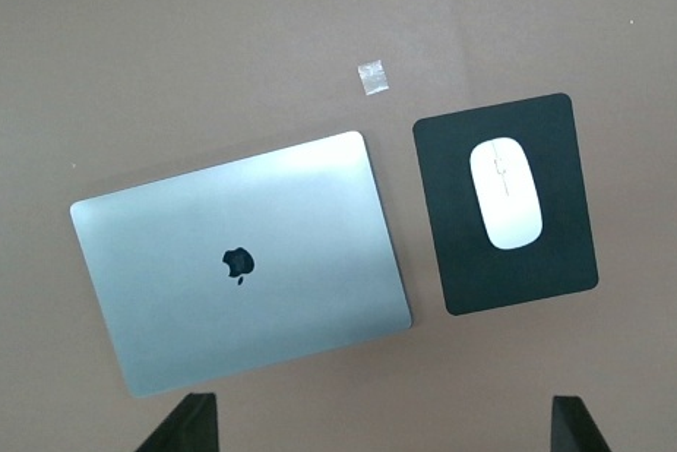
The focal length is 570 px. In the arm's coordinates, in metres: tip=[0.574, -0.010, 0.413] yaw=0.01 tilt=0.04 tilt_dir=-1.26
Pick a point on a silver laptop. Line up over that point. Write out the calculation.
Silver laptop: at (249, 262)
Spot straight below the gripper: (406, 203)
Error right in the picture: about -0.159 m
Error up in the picture: about -0.054 m
Picture right, in the arm's axes = (cos(yaw), sin(yaw)) = (cos(0.01), sin(0.01)) = (1.000, 0.010)
Picture up, in the arm's axes = (-sin(yaw), cos(yaw)) = (-0.010, 1.000)
Move = error right * picture right + error up * picture up = -0.159 * (1.000, 0.010) + (-0.054) * (-0.010, 1.000) = (-0.158, -0.056) m
Target = tip + move = (0.574, -0.010) + (-0.158, -0.056) = (0.416, -0.066) m
Distance to move = sqrt((-0.158)^2 + (-0.056)^2) = 0.168 m
Lined up already (within 0.02 m)? 0.168 >= 0.02, so no
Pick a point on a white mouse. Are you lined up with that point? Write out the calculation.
White mouse: at (502, 180)
Spot straight below the gripper: (406, 203)
Error right in the picture: about 0.098 m
Error up in the picture: about 0.021 m
Picture right, in the arm's axes = (cos(yaw), sin(yaw)) = (cos(0.01), sin(0.01)) = (1.000, 0.010)
Picture up, in the arm's axes = (-sin(yaw), cos(yaw)) = (-0.010, 1.000)
Move = error right * picture right + error up * picture up = 0.098 * (1.000, 0.010) + 0.021 * (-0.010, 1.000) = (0.098, 0.022) m
Target = tip + move = (0.574, -0.010) + (0.098, 0.022) = (0.672, 0.012) m
Distance to move = sqrt(0.098^2 + 0.022^2) = 0.100 m
Lined up (within 0.02 m)? 0.100 >= 0.02, so no
